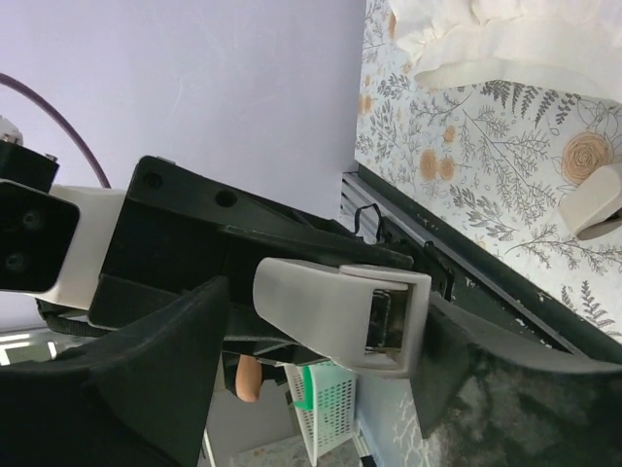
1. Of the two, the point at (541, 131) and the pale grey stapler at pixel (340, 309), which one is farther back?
point at (541, 131)
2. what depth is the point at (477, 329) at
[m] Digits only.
0.092
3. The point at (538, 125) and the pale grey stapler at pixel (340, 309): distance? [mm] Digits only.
301
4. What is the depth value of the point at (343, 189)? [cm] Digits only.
80.3
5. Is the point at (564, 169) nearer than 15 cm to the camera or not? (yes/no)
No.
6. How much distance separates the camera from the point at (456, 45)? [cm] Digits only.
35.9
